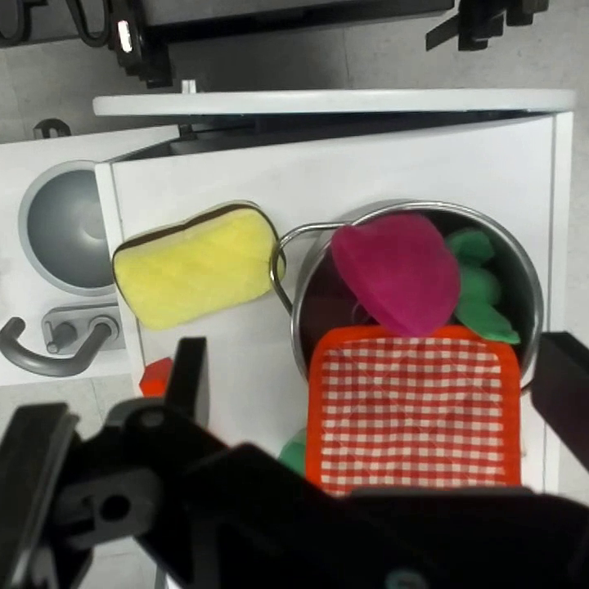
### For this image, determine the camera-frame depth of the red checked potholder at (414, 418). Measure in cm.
29.5 cm.

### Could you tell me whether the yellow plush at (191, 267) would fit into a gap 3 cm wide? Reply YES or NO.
NO.

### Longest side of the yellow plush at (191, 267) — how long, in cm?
8.3 cm.

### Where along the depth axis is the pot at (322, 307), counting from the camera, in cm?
31.0 cm.

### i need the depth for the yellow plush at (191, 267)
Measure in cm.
29.2 cm.

